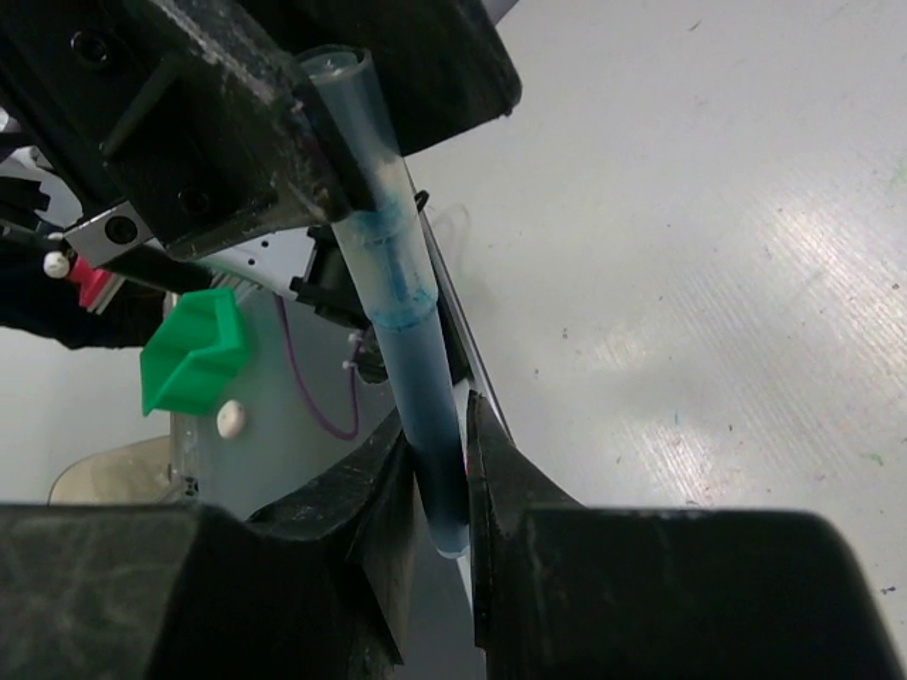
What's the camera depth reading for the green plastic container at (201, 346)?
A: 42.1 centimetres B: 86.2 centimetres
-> B
